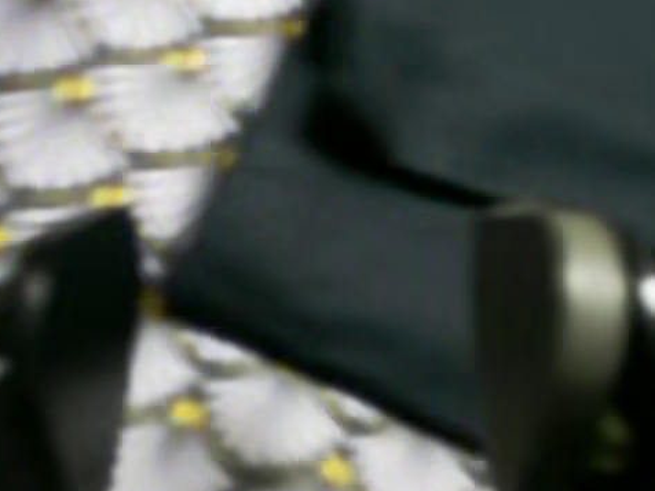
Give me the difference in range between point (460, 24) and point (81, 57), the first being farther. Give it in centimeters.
3 centimeters
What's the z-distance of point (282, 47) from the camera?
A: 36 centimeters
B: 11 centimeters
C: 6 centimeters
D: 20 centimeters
D
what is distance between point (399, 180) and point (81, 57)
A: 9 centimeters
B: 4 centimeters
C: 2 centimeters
A
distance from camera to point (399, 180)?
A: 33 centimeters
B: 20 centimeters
B
